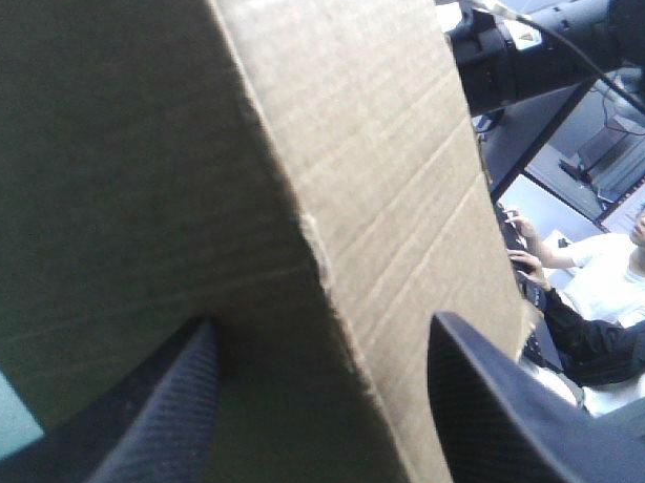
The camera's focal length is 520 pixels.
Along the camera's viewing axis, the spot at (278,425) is 125mm out.
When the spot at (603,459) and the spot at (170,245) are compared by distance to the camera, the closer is the spot at (603,459).
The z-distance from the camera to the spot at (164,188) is 107mm.
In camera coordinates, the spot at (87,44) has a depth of 99mm.
